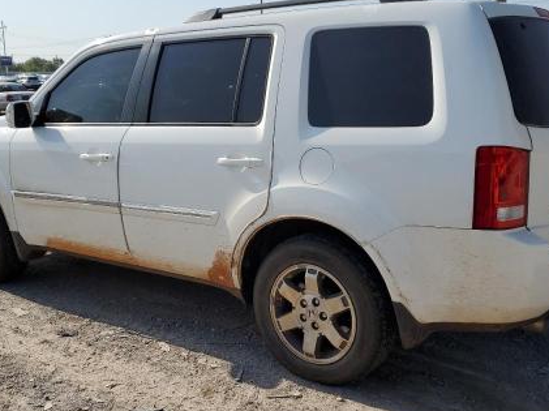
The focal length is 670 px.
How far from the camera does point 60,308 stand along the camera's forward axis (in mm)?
4945

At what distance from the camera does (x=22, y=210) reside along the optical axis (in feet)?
16.2

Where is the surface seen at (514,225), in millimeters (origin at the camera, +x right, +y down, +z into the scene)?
(1065, 86, 2985)

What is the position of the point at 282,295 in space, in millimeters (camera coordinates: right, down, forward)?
(42, 485, 3644)

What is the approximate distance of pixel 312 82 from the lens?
3.48 meters

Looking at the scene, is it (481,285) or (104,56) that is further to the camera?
(104,56)

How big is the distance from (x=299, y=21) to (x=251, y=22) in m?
0.36

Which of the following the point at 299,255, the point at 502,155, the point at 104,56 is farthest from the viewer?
the point at 104,56

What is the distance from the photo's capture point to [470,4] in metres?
3.12

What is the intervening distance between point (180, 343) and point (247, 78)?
171 cm

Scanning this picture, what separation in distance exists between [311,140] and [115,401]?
1694 mm

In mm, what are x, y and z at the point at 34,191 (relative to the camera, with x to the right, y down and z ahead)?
(-1715, -103, 4812)

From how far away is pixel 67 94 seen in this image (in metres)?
4.74

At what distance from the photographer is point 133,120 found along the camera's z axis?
4.26m

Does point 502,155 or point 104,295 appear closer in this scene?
point 502,155

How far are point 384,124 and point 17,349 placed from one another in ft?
8.81

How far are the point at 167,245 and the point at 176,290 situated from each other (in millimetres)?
1149

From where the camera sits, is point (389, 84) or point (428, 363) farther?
point (428, 363)

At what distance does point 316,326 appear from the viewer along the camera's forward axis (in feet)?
11.6

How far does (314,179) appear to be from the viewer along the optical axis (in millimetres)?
3378

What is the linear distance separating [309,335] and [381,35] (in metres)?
1.59

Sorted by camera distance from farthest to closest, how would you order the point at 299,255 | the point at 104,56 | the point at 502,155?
the point at 104,56 > the point at 299,255 > the point at 502,155

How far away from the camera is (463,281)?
10.0ft
